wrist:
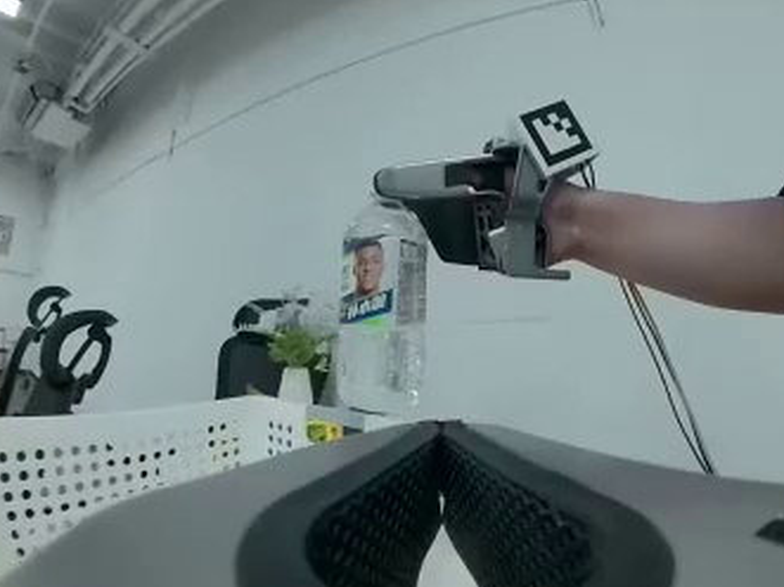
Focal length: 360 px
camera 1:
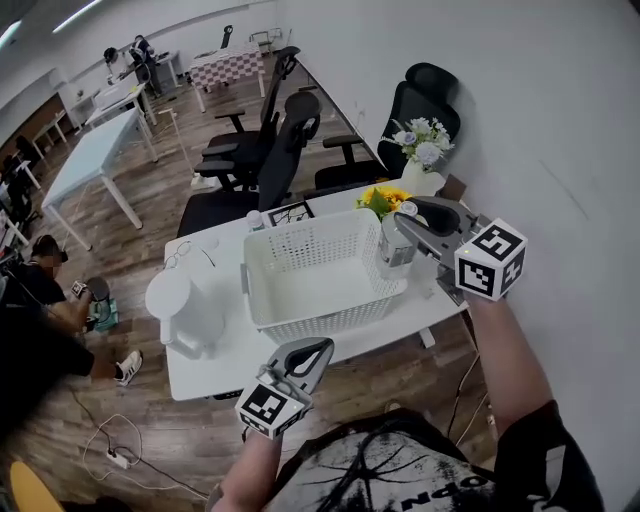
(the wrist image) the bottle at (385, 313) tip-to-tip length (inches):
6.7
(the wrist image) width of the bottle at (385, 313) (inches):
2.7
